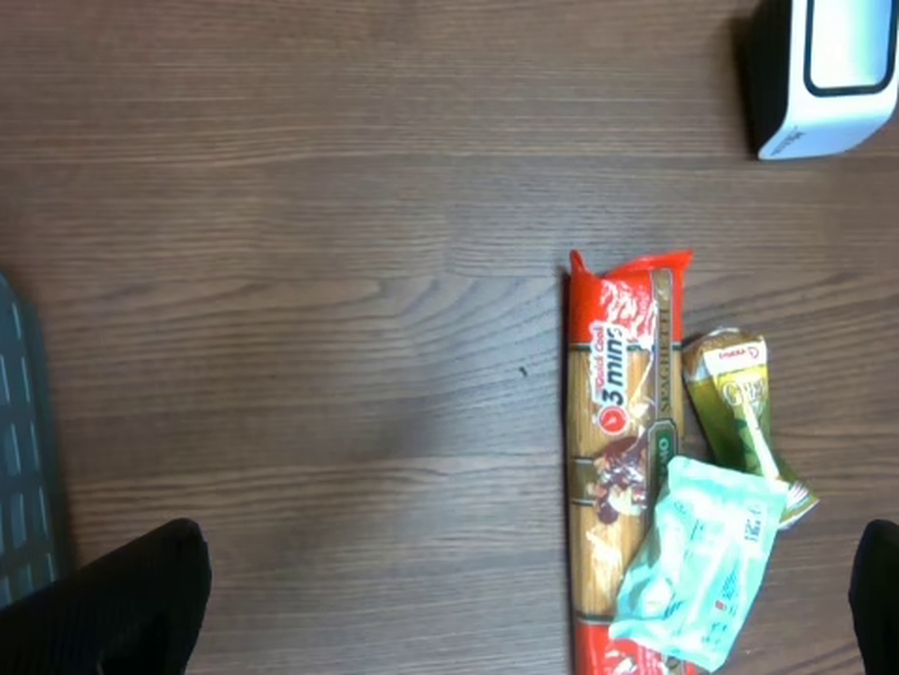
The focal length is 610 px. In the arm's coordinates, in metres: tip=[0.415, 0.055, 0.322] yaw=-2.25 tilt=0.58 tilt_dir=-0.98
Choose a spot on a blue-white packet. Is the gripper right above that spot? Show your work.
Blue-white packet: at (695, 572)
Going straight down, the gripper lands at: (422, 432)
Gap right in the image ≈ 0.169 m
Gap up in the image ≈ -0.085 m
Image right, in the arm's axes = (cos(yaw), sin(yaw)) = (cos(-2.25), sin(-2.25)) = (-0.628, -0.778)
Image up, in the arm's axes = (-sin(yaw), cos(yaw)) = (0.778, -0.628)
Move = gap right × image right + gap up × image up = 0.169 × (-0.628, -0.778) + (-0.085) × (0.778, -0.628) = (-0.172, -0.078) m
New position = tip + move = (0.415, 0.055) + (-0.172, -0.078) = (0.243, -0.023) m
Distance to move = √((-0.172)² + (-0.078)²) = 0.189 m
Lined up (within 0.02 m)? 0.189 ≥ 0.02, so no
